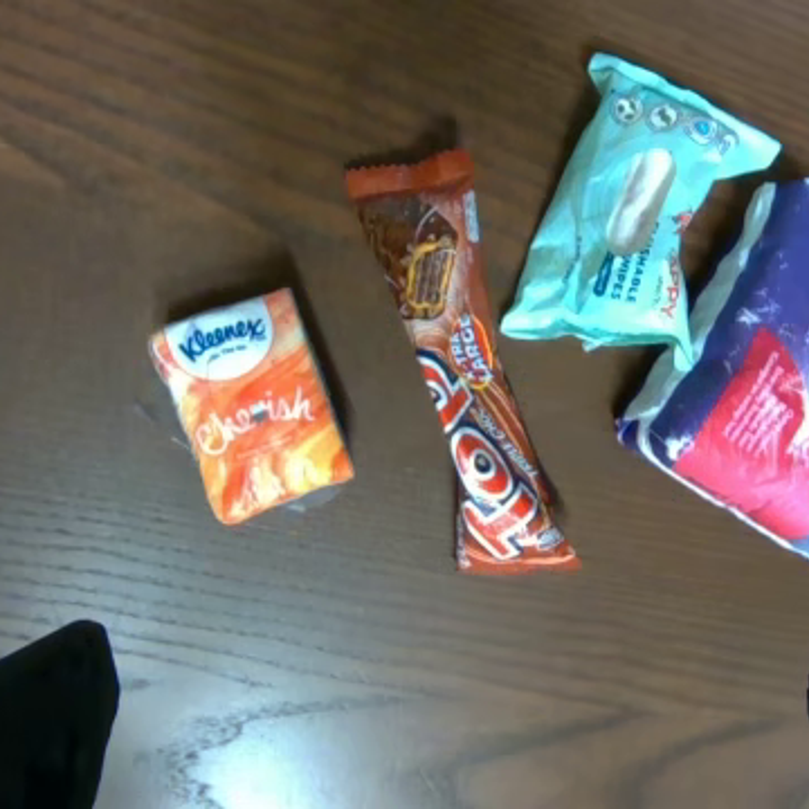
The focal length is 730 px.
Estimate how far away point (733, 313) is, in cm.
29.3
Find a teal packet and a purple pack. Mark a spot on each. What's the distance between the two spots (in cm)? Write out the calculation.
Teal packet: at (664, 144), depth ≈ 28.3 cm
Purple pack: at (803, 425), depth ≈ 28.7 cm
Gap in the image plane ≈ 12.3 cm
Depth gap = 28.7 − 28.3 = 0.4 cm
Distance = √(gap in the image plane² + depth gap²) = √(12.3² + 0.4²) = 12.3 cm
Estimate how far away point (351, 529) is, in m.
0.303
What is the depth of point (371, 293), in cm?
29.9
